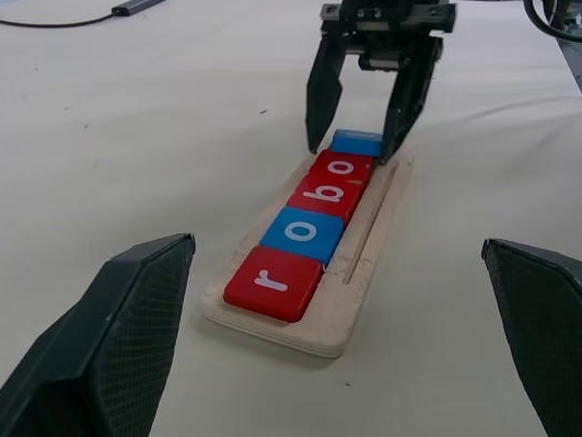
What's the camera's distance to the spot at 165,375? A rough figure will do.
9 cm
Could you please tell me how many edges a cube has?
A cube has twelve edges.
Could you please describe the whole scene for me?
A pale wooden tray rests on a light-coloured surface, holding a row of red and blue letter tiles. A dark robotic gripper reaches down at the far end of the row, next to a blue tile. Two more dark gripper fingers frame the view from the left and right, and cables are visible near the top.
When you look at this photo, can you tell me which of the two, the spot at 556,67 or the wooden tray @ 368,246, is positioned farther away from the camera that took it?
The spot at 556,67
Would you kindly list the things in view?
Letter tiles, wooden tray, gripper fingers, cables, light tabletop
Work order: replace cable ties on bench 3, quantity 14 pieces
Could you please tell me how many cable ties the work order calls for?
The work order calls for 14 pieces.
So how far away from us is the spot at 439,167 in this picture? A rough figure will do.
25 cm
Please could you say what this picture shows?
It shows a robotic gripper at the end of a row of red and blue letter tiles in a wooden holder, seen between two dark fingers in the foreground.
